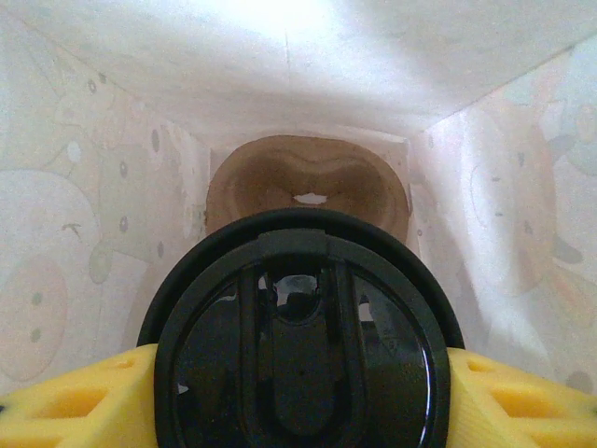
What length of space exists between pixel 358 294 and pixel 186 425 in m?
0.05

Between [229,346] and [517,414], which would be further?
[229,346]

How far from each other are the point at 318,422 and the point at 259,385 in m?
0.01

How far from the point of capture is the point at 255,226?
99 mm

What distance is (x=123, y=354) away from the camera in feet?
0.28

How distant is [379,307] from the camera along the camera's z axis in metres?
0.09

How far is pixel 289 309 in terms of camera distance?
0.292ft

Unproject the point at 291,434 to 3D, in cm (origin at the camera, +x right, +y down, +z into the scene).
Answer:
(-0.2, 4.6, 8.1)

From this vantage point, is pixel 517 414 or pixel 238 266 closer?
pixel 517 414

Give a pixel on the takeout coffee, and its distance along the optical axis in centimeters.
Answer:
[300, 337], 8.6 centimeters

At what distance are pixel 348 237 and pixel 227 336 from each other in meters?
0.04

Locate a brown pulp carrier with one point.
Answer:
(308, 182)

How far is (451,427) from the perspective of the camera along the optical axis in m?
0.08

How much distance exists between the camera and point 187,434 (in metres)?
0.08

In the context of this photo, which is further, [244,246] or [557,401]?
[244,246]

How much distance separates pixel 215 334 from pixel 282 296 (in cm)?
1.8

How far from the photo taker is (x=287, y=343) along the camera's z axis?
86mm

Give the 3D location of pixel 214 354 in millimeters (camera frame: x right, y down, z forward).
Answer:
(-20, 30, 86)

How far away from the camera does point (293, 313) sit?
0.291ft
